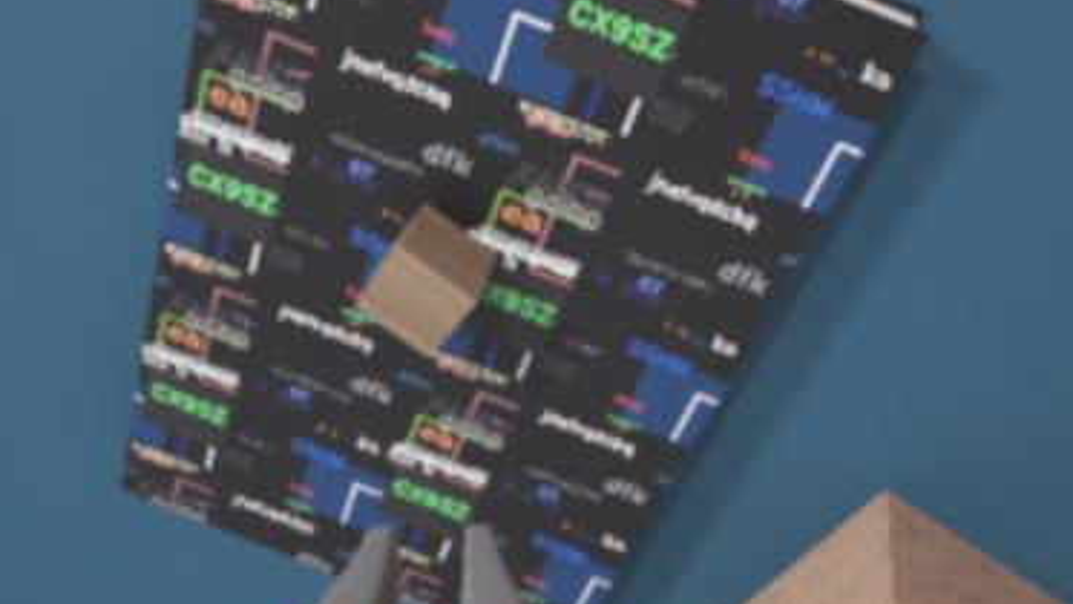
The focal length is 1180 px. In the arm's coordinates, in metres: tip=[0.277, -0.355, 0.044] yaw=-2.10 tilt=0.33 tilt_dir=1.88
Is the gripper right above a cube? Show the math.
Cube: at (427, 280)
Going straight down, the gripper lands at: (575, 174)
Offset right in the picture ≈ -0.028 m
Offset up in the picture ≈ -0.017 m
Picture right, in the arm's axes = (cos(yaw), sin(yaw)) = (cos(-2.10), sin(-2.10)) = (-0.505, -0.863)
Picture up, in the arm's axes = (-sin(yaw), cos(yaw)) = (0.863, -0.505)
Move = offset right * picture right + offset up * picture up = -0.028 * (-0.505, -0.863) + (-0.017) * (0.863, -0.505) = (-0.001, 0.033) m
Target = tip + move = (0.277, -0.355) + (-0.001, 0.033) = (0.276, -0.322) m
Distance to move = sqrt((-0.001)^2 + 0.033^2) = 0.033 m
Lined up (within 0.02 m)? 0.033 >= 0.02, so no
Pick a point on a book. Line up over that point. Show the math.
Book: at (530, 125)
Going straight down, the gripper lands at: (575, 174)
Offset right in the picture ≈ -0.010 m
Offset up in the picture ≈ 0.011 m
Picture right, in the arm's axes = (cos(yaw), sin(yaw)) = (cos(-2.10), sin(-2.10)) = (-0.505, -0.863)
Picture up, in the arm's axes = (-sin(yaw), cos(yaw)) = (0.863, -0.505)
Move = offset right * picture right + offset up * picture up = -0.010 * (-0.505, -0.863) + 0.011 * (0.863, -0.505) = (0.015, 0.003) m
Target = tip + move = (0.277, -0.355) + (0.015, 0.003) = (0.292, -0.352) m
Distance to move = sqrt(0.015^2 + 0.003^2) = 0.015 m
Lined up already (within 0.02 m)? 0.015 < 0.02, so yes
